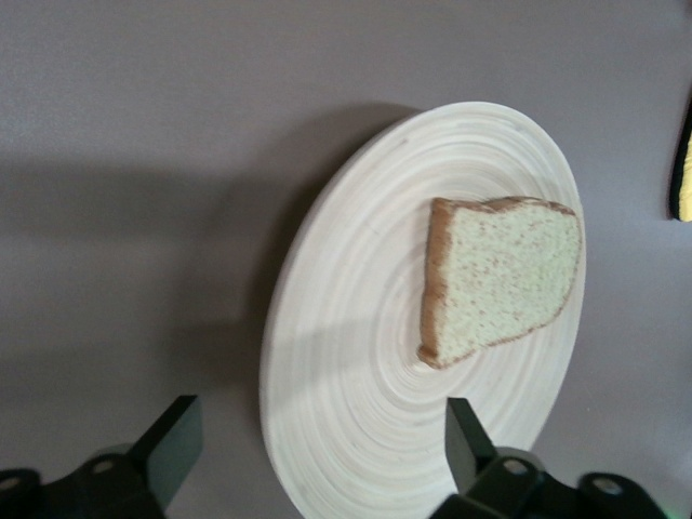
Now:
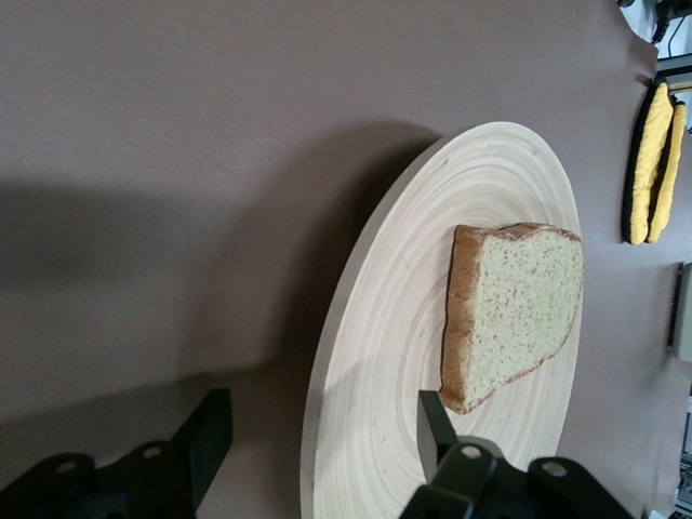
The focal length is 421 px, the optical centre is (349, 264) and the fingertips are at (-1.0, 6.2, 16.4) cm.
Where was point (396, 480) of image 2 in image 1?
[368, 417]
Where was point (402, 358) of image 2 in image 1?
[376, 314]
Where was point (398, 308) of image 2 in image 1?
[368, 269]
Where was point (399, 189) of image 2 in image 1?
[349, 165]
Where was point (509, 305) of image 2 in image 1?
[489, 273]
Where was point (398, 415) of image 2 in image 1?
[372, 365]
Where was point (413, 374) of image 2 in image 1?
[389, 330]
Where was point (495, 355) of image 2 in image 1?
[474, 319]
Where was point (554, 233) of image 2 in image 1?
[541, 206]
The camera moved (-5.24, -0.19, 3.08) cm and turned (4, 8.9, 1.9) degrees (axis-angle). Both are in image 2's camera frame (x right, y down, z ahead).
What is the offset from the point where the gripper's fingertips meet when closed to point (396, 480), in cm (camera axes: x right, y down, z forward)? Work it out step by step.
In image 1: (368, 417)
Lens distortion: small
Without the rotation = (368, 417) rotated by (-4, -8.9, -1.9) degrees = (308, 452)
Disparity in x = 308 - 396 = -88 px
Pixels from centre = 308 - 349 = -41 px
Depth = (focal length * move right - pixels from centre * move ahead) / disparity = (421 * (-5.24) - (-41) * 3.08) / (-88) = (-2206.04 - (-126.28)) / (-88) = -2079.76 / (-88) = 23.6 cm
Right of the camera: about 2.7 cm
Down from the camera: about 12.3 cm
Offset = (right, down, depth) - fingertips = (2.7, 12.3, 23.6) - (-1.0, 6.2, 16.4) = (3.7, 6.1, 7.2) cm
Between the fingers? no
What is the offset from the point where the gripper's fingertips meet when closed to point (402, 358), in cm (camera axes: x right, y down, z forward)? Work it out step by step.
In image 1: (376, 314)
Lens distortion: small
Without the rotation = (376, 314) rotated by (-4, -8.9, -1.9) degrees = (313, 344)
Disparity in x = 313 - 402 = -89 px
Pixels from centre = 313 - 349 = -36 px
Depth = (focal length * move right - pixels from centre * move ahead) / disparity = (421 * (-5.24) - (-36) * 3.08) / (-89) = (-2206.04 - (-110.88)) / (-89) = -2095.16 / (-89) = 23.5 cm
Right of the camera = (x - centre x) * depth / focal length = (402 - 349) * 23.5 / 421 = 3.0 cm
Down from the camera = (y - centre y) * depth / focal length = (358 - 264) * 23.5 / 421 = 5.2 cm
Offset = (right, down, depth) - fingertips = (3.0, 5.2, 23.5) - (-1.0, 6.2, 16.4) = (4.0, -1.0, 7.1) cm
Between the fingers? no
